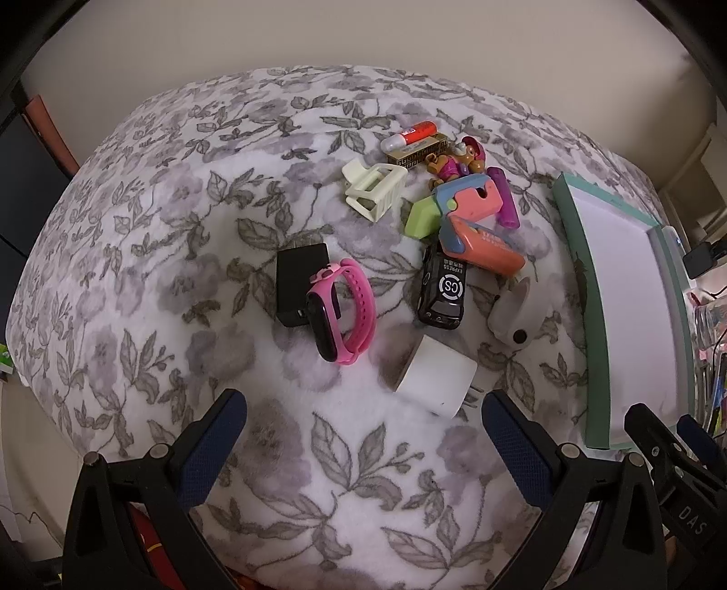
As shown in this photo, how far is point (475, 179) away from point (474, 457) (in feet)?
0.749

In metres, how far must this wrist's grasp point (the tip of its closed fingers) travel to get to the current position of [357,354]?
0.051

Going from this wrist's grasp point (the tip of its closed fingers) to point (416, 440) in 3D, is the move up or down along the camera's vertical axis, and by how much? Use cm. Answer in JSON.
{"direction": "down", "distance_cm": 5.3}

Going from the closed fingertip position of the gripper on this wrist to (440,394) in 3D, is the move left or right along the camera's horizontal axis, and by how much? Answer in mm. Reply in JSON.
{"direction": "right", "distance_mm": 47}

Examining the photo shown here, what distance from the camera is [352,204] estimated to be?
22.8 cm

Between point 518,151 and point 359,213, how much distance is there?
0.787ft

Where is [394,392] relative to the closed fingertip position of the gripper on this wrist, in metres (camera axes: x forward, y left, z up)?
(0.055, -0.022, -0.021)

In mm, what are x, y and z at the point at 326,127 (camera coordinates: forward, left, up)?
(276, 42, 217)

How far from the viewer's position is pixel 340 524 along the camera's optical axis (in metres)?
0.152

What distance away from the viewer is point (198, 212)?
238mm

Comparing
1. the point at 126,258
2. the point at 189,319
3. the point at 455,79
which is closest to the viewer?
the point at 189,319

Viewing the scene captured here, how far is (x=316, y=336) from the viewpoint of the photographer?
0.167 metres

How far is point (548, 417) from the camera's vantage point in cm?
17.6

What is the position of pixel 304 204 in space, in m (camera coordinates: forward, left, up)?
(0.239, 0.053, 0.098)

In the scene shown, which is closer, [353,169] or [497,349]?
[497,349]

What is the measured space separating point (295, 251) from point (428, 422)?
0.500ft

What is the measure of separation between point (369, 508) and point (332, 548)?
0.044m

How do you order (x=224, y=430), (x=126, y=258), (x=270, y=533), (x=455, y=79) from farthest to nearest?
(x=455, y=79)
(x=126, y=258)
(x=270, y=533)
(x=224, y=430)

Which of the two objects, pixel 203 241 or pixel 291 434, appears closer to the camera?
pixel 291 434

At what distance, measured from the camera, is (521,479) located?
0.069 m

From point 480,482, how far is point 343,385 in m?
0.125

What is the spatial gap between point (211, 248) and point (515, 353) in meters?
0.274

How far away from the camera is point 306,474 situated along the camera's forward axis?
6.49 inches

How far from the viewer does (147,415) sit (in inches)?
6.78

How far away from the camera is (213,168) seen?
24.7 centimetres

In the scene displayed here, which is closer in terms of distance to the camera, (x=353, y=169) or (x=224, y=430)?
(x=224, y=430)

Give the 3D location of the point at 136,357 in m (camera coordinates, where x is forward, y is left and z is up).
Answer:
(0.188, 0.202, -0.041)
